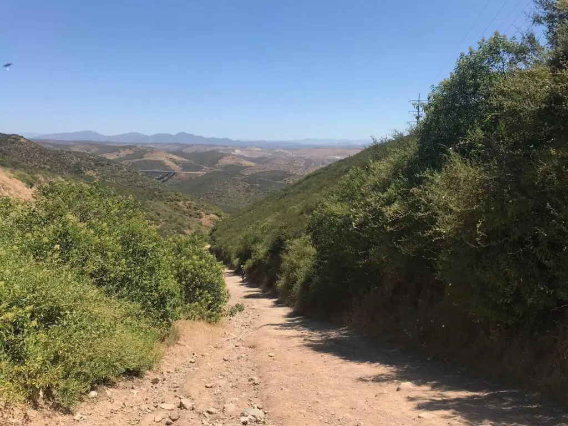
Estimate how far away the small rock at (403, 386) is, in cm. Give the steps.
Edges: (396, 387), (413, 385)
Physical size ≈ 30.6 cm
Size in the image = √((413 - 396)² + (387 - 385)²) = 17 px
Focal length ≈ 370 px
Depth = focal length · physical size / size in the image = 370 · 30.6 / 17 = 666.0 cm
